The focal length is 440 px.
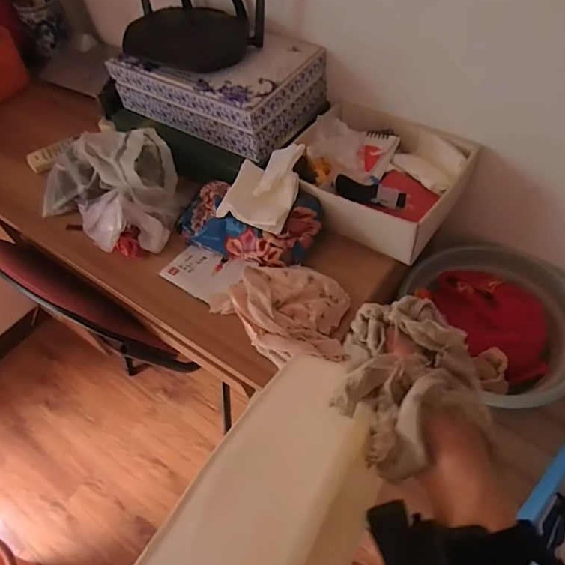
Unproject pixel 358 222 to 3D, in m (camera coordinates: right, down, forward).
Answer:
(0.117, -0.093, 0.676)

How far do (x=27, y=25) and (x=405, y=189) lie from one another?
1.004m

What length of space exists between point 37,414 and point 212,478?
1.366 meters

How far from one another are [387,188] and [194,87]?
0.352 metres

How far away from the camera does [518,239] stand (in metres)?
0.790

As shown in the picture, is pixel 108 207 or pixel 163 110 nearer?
pixel 108 207

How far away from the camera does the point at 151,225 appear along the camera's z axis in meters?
0.754

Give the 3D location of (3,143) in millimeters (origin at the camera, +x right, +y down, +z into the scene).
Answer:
(-614, -306, 992)

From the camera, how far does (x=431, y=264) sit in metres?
0.761

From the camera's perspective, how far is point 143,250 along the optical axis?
0.722m

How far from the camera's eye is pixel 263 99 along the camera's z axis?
0.685 meters

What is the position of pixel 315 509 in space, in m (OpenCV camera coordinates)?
(0.020, 0.141, 0.270)

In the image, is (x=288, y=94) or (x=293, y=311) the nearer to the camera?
(x=293, y=311)

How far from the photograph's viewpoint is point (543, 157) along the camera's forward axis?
71.1 centimetres

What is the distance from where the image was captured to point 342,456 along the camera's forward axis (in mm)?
295

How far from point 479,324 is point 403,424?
47.8 cm

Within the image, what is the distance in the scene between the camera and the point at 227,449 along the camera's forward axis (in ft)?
1.017

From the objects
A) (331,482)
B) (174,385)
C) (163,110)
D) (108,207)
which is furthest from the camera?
(174,385)

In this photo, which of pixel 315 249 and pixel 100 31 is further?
pixel 100 31

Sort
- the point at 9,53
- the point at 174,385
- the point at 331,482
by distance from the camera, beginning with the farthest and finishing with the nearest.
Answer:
the point at 174,385 → the point at 9,53 → the point at 331,482

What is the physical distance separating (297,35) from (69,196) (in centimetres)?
48.7

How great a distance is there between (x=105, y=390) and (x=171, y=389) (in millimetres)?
208

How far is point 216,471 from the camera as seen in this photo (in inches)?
11.73
